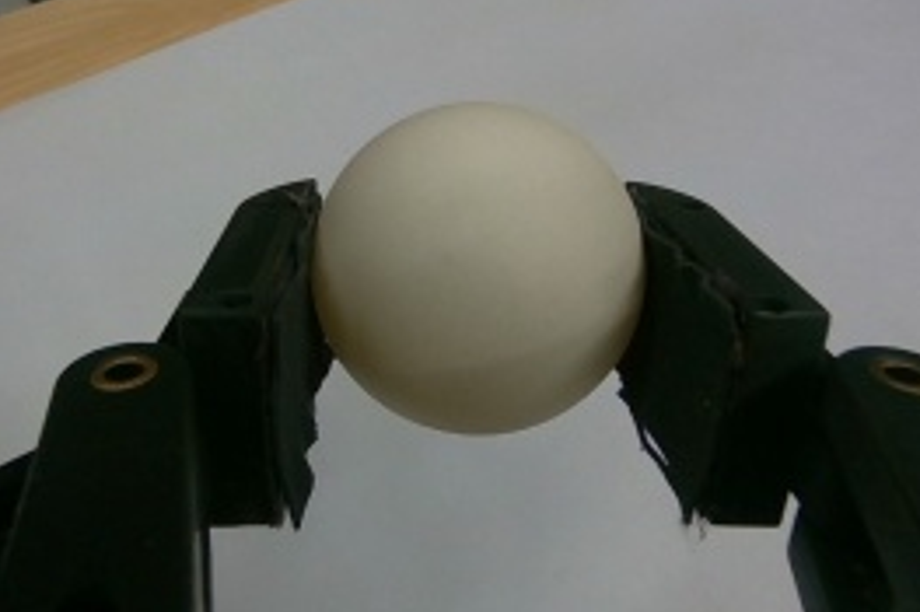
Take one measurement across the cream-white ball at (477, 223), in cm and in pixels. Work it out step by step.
Real span: about 3.6 cm
Edges: (477, 106), (477, 431)
Span in the image = 431 - 106 = 325 px
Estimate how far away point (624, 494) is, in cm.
22.1
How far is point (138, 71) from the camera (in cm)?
33.5
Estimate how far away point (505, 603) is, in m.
0.202
